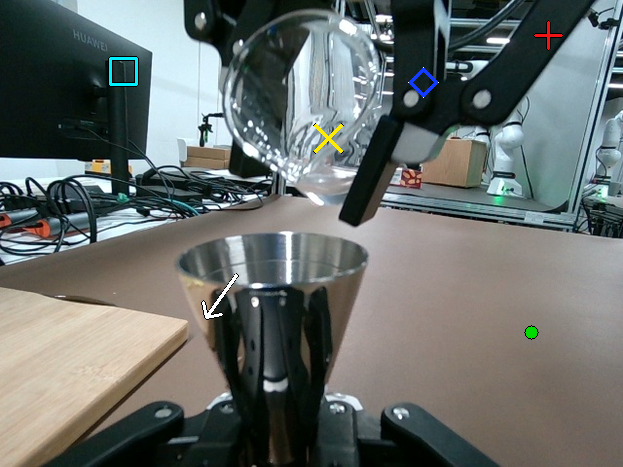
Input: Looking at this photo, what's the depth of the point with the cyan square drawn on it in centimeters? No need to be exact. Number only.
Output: 88
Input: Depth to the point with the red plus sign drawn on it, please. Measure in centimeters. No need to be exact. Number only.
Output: 13
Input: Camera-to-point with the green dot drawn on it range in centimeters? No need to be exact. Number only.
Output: 42
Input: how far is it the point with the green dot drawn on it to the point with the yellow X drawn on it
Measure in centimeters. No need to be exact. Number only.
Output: 36
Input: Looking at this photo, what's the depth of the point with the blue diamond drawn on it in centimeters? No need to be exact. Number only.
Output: 15
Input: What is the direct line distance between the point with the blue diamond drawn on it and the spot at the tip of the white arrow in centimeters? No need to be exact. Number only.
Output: 13
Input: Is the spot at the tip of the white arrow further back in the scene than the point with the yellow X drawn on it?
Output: no
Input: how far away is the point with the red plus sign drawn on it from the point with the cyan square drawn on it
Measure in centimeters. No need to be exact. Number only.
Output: 97
